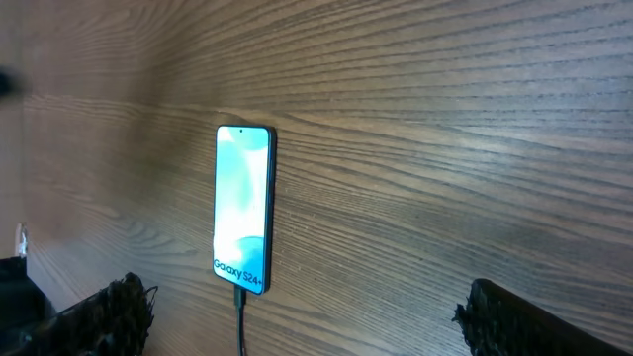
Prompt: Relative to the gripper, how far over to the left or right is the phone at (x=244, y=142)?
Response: 0.066 meters to the left.

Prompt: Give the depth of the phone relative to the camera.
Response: Around 0.300 meters.

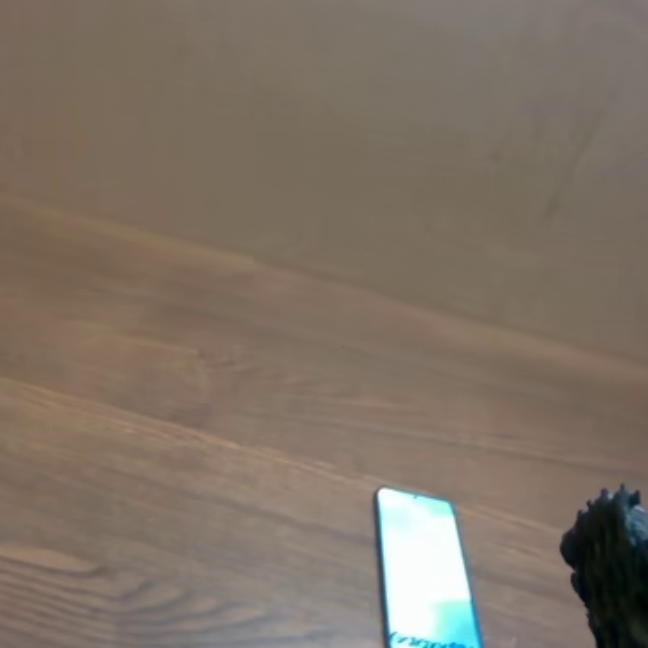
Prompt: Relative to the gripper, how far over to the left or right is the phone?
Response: 0.139 meters to the right.

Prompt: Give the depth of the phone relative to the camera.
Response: Around 0.458 meters.

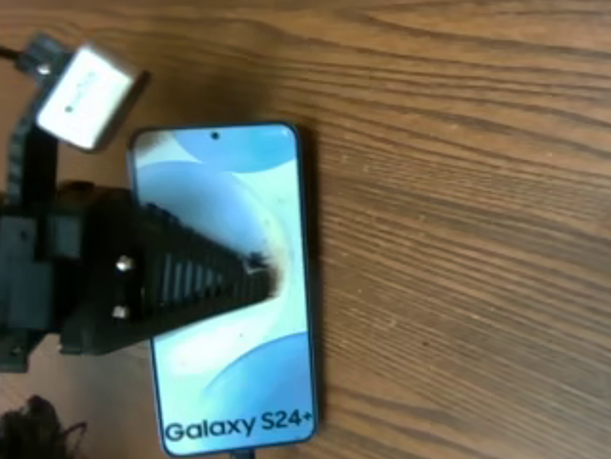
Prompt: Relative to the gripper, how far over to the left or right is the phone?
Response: 0.068 meters to the left.

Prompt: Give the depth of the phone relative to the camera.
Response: Around 0.276 meters.

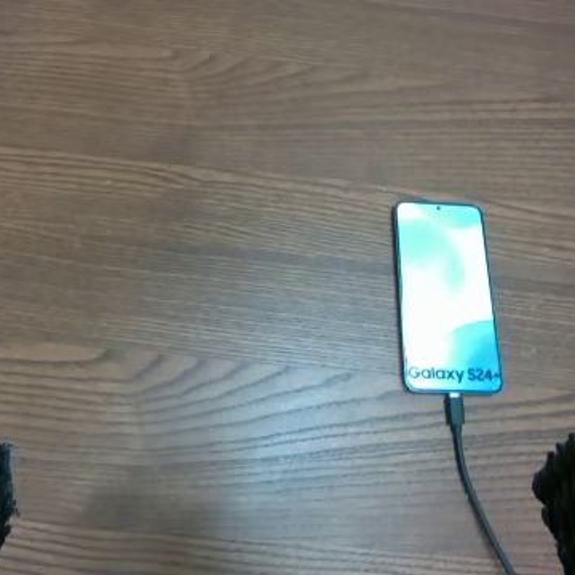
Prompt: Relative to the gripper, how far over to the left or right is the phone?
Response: 0.144 meters to the right.

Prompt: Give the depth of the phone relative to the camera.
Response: Around 0.406 meters.

